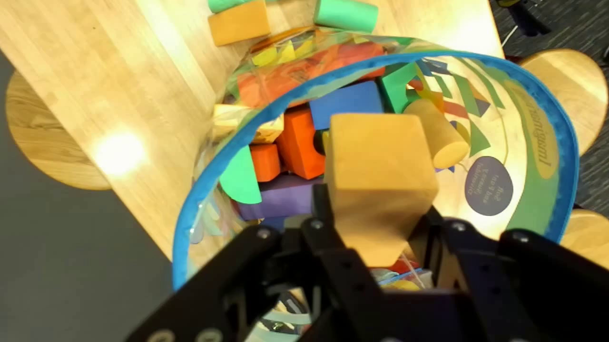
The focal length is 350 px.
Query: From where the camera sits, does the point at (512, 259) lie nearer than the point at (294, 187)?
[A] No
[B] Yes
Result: B
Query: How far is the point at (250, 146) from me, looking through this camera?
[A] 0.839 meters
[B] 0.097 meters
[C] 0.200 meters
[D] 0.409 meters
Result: D
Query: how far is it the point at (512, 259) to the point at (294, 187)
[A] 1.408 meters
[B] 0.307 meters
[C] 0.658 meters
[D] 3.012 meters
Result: B
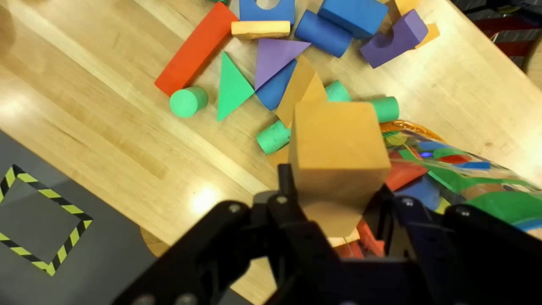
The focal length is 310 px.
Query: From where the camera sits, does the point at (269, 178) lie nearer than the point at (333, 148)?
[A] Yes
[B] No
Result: B
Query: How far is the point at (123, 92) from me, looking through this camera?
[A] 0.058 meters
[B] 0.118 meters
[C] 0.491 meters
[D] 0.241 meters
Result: C
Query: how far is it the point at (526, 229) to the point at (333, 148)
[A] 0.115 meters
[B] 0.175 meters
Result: B
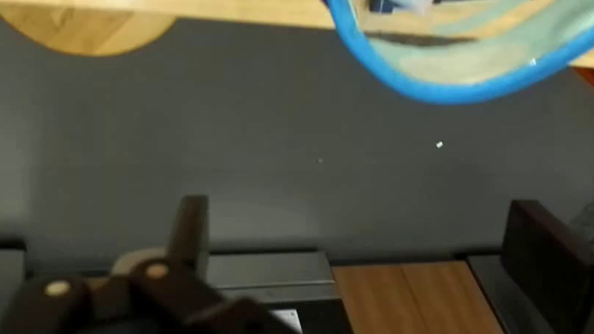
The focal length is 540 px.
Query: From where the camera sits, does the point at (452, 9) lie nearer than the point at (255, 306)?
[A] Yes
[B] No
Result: B
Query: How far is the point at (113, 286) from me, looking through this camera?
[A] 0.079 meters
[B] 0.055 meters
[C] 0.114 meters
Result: C
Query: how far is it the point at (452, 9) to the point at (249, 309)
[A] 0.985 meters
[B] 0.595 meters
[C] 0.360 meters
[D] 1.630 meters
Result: C
